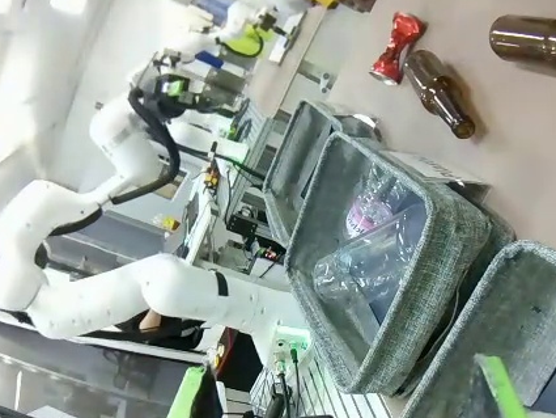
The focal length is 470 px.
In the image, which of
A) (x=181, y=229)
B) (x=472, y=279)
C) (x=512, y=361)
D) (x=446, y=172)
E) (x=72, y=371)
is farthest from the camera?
(x=72, y=371)

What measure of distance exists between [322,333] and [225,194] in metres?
2.075

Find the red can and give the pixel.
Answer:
[403, 45]

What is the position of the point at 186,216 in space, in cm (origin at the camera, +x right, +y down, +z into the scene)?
(-61.8, 4.7, 316.9)

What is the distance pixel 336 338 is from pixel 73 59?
14.616ft

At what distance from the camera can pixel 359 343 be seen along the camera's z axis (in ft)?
1.777

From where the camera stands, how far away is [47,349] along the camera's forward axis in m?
3.765

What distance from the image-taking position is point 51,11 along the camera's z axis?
3.323m

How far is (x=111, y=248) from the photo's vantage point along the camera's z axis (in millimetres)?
5406

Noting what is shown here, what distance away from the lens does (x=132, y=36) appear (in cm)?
439.2

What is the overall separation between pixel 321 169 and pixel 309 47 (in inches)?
79.74

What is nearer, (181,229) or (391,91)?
(391,91)

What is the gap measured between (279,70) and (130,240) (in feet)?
11.711

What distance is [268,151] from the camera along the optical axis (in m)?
2.415

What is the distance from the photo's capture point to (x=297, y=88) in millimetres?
2473

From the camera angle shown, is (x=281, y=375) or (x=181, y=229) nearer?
(x=281, y=375)

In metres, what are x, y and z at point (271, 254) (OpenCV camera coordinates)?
(-0.040, 0.266, 2.766)

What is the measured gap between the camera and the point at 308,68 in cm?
243.5
